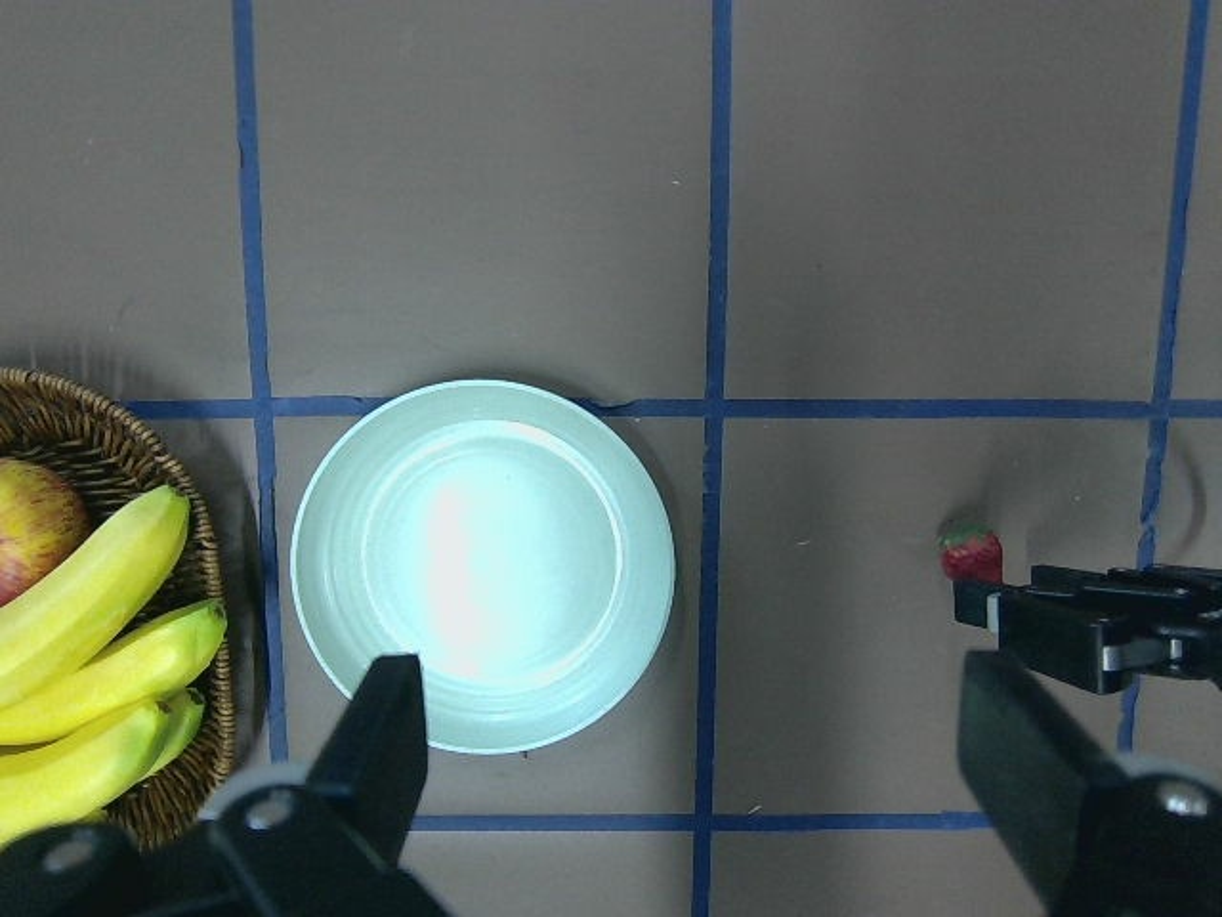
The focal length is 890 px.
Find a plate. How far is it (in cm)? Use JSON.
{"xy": [482, 533], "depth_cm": 47.2}
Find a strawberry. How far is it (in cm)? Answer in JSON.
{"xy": [969, 545], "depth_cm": 46.8}
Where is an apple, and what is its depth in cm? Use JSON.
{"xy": [44, 520], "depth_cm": 41.6}
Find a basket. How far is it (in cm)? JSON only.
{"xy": [58, 425], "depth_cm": 45.0}
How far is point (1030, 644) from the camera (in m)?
0.359
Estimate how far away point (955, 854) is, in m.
0.514
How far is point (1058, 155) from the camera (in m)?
0.453
